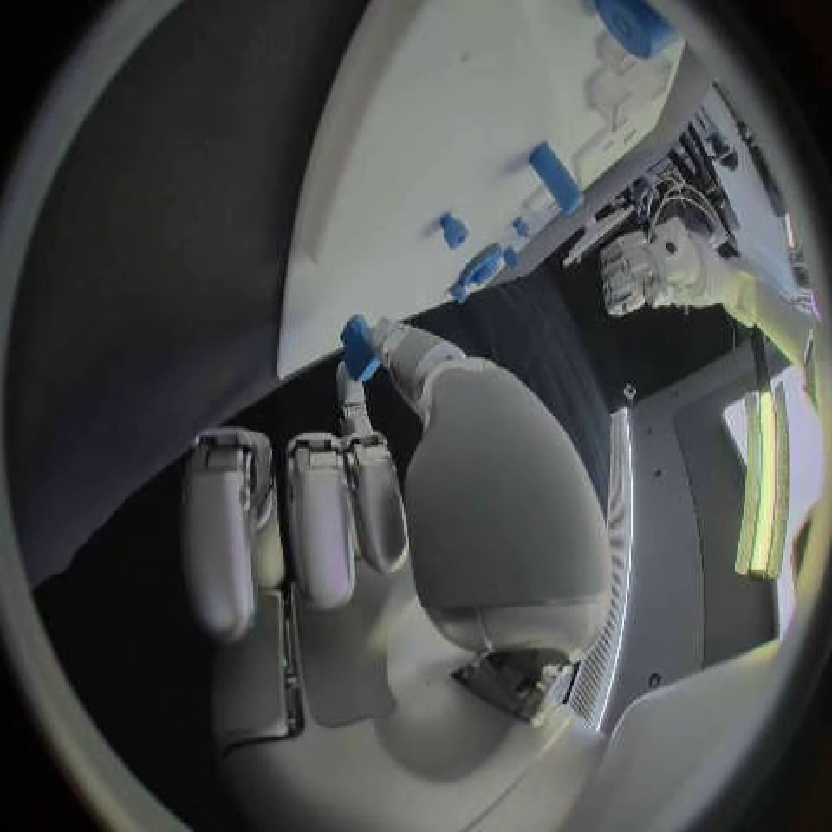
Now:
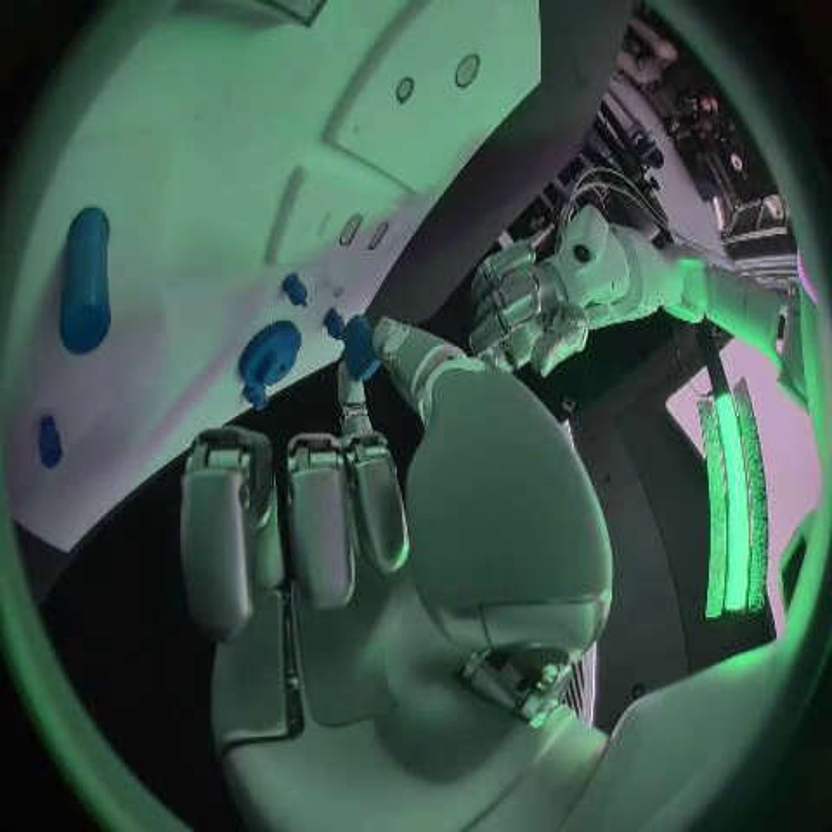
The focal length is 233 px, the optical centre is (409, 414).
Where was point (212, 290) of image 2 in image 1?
[506, 209]
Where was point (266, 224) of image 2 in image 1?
[536, 187]
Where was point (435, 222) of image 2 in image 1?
hidden
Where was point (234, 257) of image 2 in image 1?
[522, 198]
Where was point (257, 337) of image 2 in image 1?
[487, 249]
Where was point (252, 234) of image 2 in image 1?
[532, 190]
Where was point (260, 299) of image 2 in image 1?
[504, 225]
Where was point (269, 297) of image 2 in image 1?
[506, 226]
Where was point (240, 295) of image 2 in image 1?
[505, 218]
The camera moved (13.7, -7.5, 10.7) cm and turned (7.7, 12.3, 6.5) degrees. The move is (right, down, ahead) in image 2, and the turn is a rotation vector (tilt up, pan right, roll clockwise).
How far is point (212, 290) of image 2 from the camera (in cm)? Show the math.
In image 1: (506, 209)
Lens distortion: too large to triangulate
Depth by eye ≈ 9.2 cm
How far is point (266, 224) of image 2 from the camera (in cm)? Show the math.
In image 1: (536, 187)
Lens distortion: too large to triangulate
Depth by eye ≈ 9.4 cm
